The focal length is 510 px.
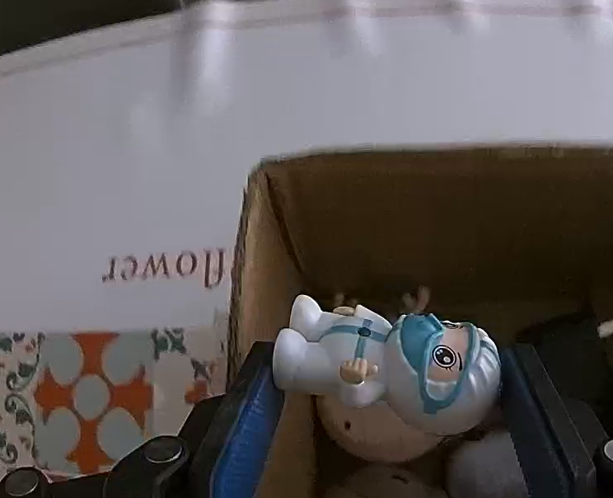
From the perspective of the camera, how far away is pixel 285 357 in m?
0.11

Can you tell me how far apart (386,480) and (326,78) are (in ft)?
0.95

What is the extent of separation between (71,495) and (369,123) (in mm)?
324

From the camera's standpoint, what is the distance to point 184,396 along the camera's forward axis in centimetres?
29.3

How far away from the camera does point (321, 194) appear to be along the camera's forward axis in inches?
6.89

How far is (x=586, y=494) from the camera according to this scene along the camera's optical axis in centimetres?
6.6

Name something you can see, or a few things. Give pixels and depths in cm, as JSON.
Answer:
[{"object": "open brown cardboard box", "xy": [562, 194], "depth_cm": 16.9}, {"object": "white table", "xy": [314, 96], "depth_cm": 37.4}]

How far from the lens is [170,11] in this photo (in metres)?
0.47

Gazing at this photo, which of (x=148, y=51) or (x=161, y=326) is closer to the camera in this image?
(x=161, y=326)

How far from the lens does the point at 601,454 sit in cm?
7.0

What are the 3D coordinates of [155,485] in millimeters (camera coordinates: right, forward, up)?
(-26, 74, -38)

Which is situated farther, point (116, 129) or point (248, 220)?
point (116, 129)

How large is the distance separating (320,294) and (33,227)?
25.1 cm

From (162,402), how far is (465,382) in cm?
23.6

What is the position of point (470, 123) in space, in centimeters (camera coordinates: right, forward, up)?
(11.8, 34.6, 9.2)

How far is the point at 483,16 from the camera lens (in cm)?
39.1

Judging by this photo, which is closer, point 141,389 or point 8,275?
point 141,389

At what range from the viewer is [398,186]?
0.17m
